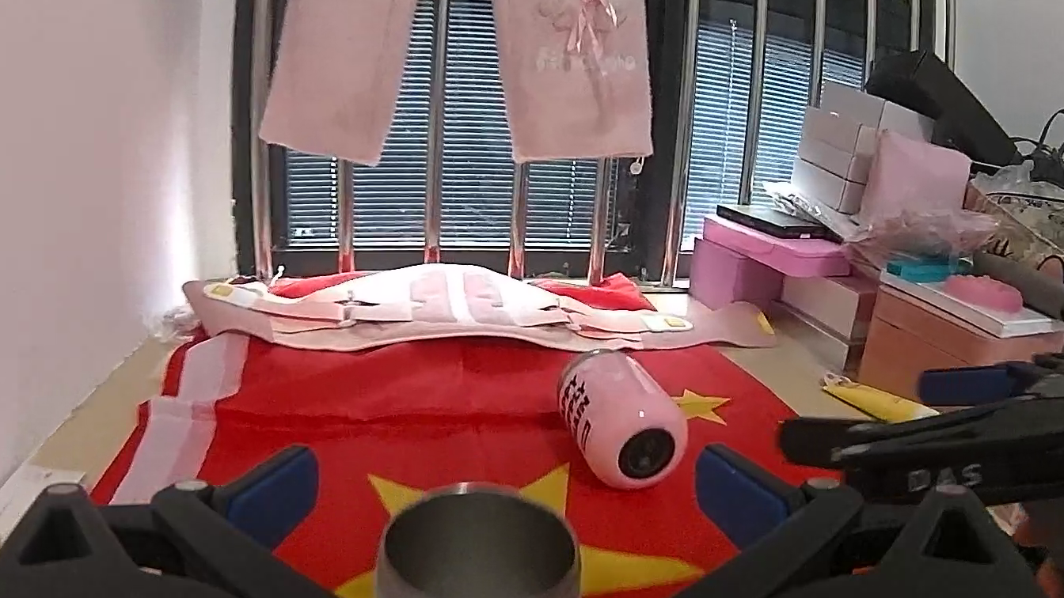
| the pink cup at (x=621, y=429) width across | 0.080 metres. |
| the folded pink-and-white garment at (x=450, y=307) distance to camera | 0.748 metres. |
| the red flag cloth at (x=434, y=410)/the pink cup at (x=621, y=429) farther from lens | The red flag cloth. |
